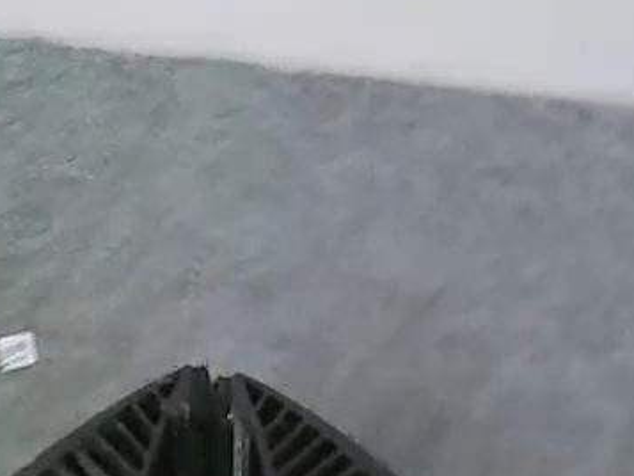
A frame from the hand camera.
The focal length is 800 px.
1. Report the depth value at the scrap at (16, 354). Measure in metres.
0.286 m
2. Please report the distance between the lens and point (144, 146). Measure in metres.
0.356 m
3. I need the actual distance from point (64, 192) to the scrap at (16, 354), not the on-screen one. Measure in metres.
0.077 m
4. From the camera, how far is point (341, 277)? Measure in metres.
0.334 m
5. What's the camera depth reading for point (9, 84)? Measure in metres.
0.363 m
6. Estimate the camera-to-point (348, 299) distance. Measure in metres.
0.329 m
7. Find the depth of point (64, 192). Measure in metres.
0.333 m
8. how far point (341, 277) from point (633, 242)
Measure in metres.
0.139 m
